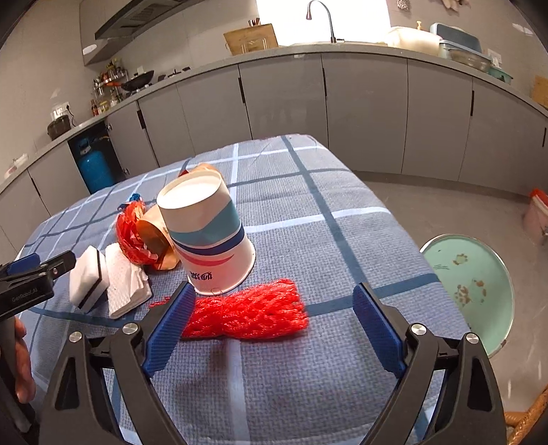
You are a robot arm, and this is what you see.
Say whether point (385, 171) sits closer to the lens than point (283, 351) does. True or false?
False
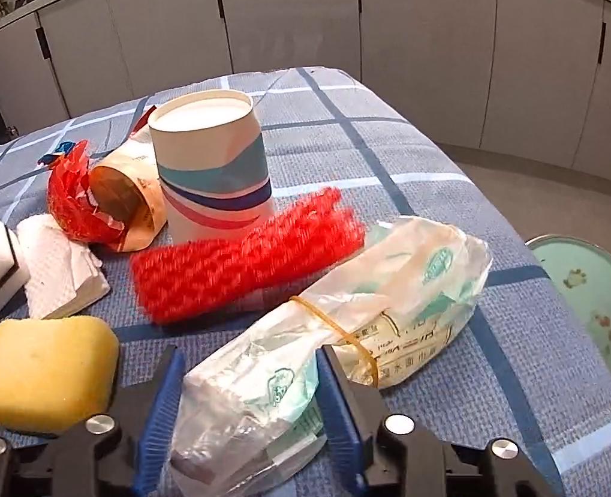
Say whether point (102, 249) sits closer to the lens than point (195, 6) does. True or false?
True
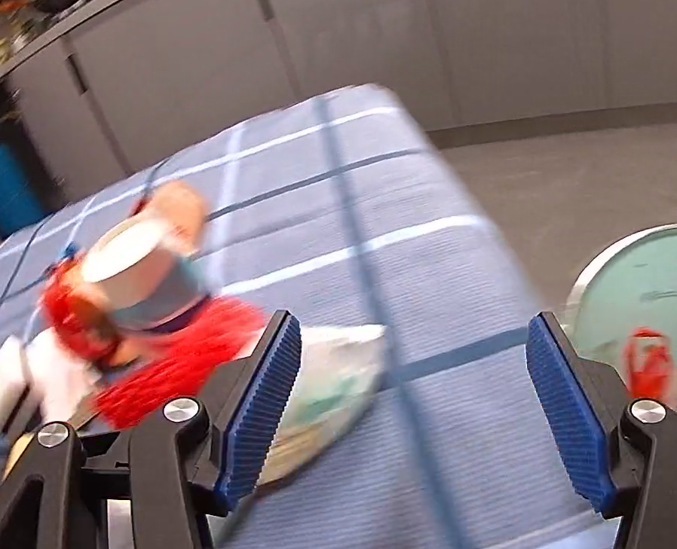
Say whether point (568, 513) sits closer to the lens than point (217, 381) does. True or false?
False
